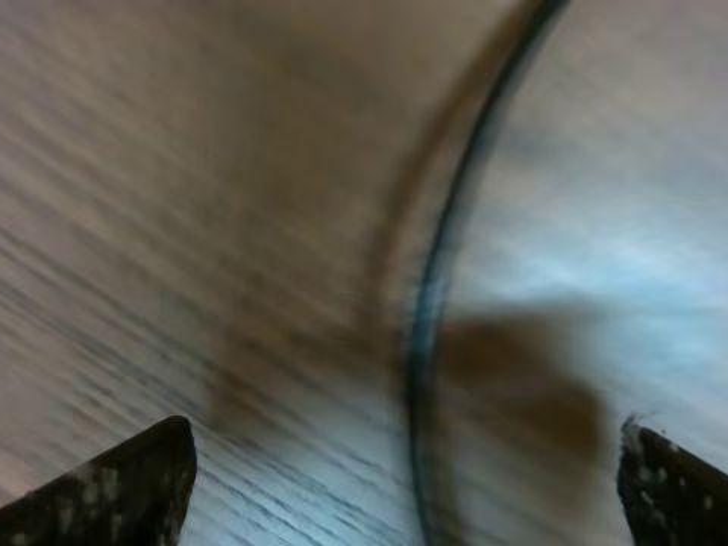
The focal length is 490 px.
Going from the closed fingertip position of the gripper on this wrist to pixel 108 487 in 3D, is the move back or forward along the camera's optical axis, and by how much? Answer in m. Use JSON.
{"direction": "back", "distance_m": 0.022}

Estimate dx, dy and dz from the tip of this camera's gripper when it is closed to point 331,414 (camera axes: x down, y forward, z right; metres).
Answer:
(-0.004, 0.011, -0.016)

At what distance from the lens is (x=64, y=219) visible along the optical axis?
0.355 ft

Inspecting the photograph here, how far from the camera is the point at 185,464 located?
0.095m

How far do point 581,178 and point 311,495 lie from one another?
0.286 feet

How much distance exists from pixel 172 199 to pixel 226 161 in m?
0.014

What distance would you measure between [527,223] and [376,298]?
0.034 metres

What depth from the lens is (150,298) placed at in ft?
0.353

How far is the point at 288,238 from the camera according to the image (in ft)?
0.335

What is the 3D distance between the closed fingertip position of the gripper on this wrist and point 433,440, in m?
0.010

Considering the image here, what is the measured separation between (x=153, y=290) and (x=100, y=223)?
0.017m

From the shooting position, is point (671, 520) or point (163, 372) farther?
point (163, 372)

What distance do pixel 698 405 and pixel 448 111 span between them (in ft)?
0.260

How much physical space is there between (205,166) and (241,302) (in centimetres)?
2.9

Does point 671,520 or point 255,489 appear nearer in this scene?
point 671,520

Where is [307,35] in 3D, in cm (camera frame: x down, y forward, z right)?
(-4.6, 9.7, -1.1)

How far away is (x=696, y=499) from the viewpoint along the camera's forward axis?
0.066 meters

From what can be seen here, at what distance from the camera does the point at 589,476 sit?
0.100m

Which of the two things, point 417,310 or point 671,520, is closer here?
point 671,520

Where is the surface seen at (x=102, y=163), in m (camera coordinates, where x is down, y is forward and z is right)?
(-0.022, 0.106, -0.053)

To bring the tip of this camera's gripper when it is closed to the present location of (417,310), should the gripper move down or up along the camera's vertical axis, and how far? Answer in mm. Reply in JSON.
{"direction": "up", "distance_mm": 26}

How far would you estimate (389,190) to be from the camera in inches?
3.87

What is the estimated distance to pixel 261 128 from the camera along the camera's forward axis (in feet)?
0.329

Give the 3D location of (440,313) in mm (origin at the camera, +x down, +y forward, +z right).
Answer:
(8, 100, 16)

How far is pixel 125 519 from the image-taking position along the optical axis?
7.8cm
